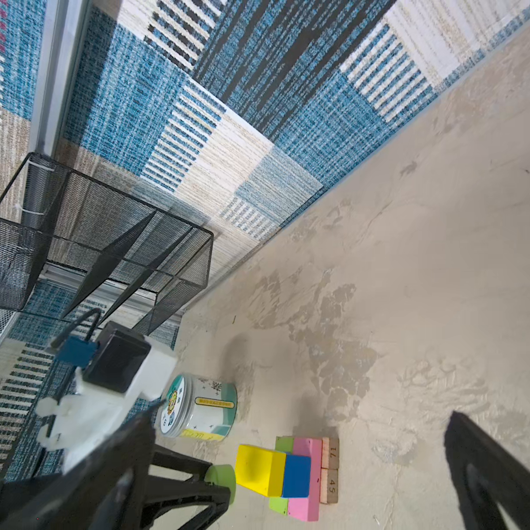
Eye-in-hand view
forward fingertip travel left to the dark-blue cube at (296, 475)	0.096 m
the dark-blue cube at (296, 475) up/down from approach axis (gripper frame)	0.192 m down
